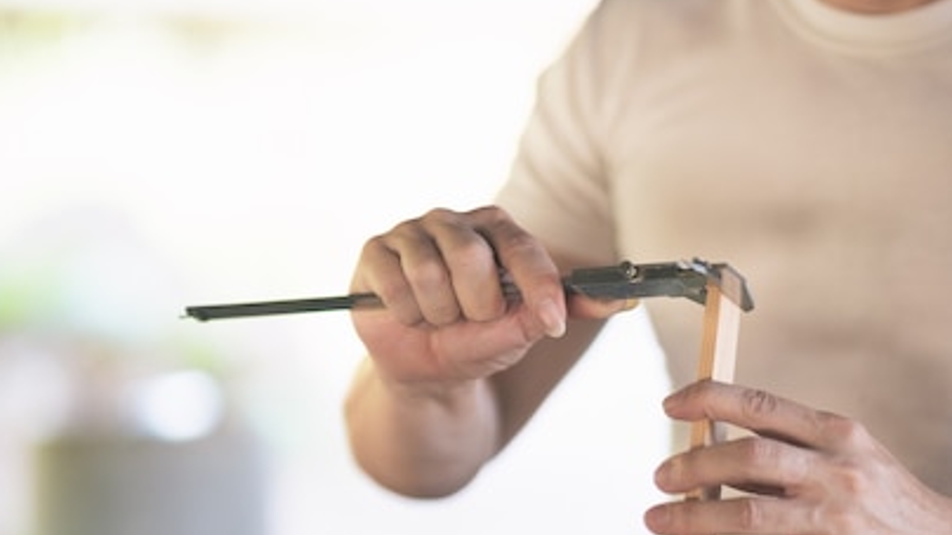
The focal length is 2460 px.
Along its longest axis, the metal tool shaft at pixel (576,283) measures 10.2in.
